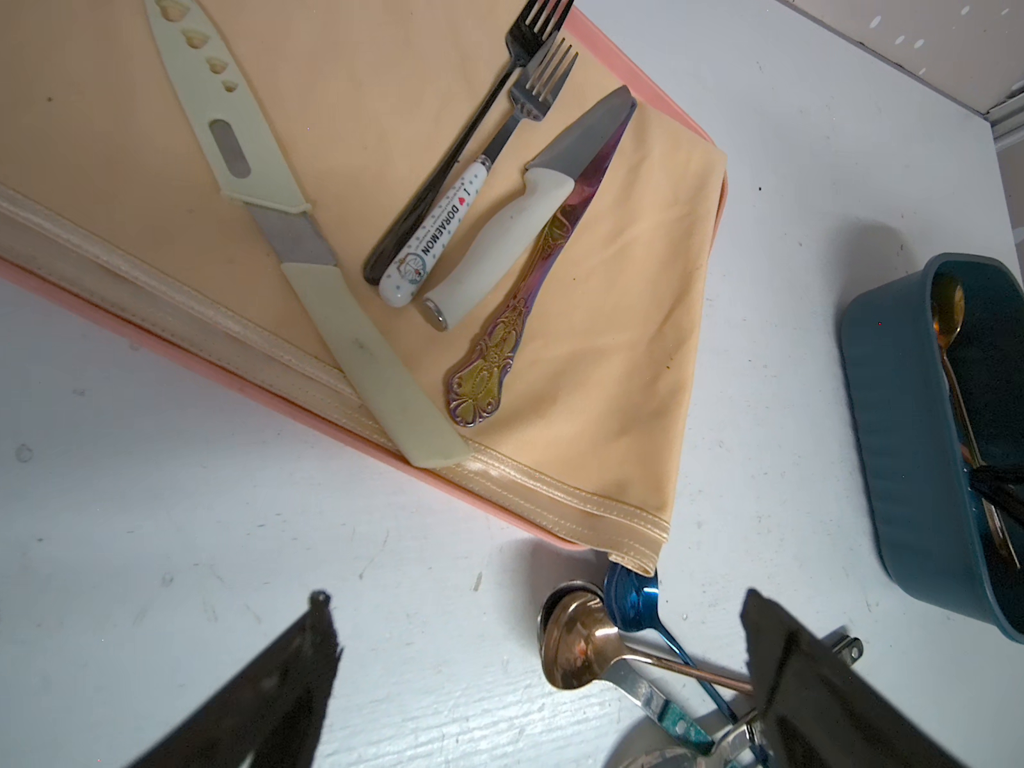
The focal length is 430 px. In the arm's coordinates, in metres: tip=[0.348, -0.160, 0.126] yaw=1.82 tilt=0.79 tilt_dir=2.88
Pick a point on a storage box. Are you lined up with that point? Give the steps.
Storage box: at (893, 412)
Where the gripper would land, going straight down: (431, 544)
Offset right in the picture ≈ 0.306 m
Offset up in the picture ≈ 0.066 m
Picture right, in the arm's axes = (cos(yaw), sin(yaw)) = (cos(1.82), sin(1.82)) = (-0.247, 0.969)
Picture up, in the arm's axes = (-sin(yaw), cos(yaw)) = (-0.969, -0.247)
Move = offset right · picture right + offset up · picture up = 0.306 · (-0.247, 0.969) + 0.066 · (-0.969, -0.247) = (-0.140, 0.280) m
New position = tip + move = (0.348, -0.160) + (-0.140, 0.280) = (0.208, 0.120) m
Distance to move = √((-0.140)² + 0.280²) = 0.313 m
Lined up (within 0.02 m)? 0.313 ≥ 0.02, so no
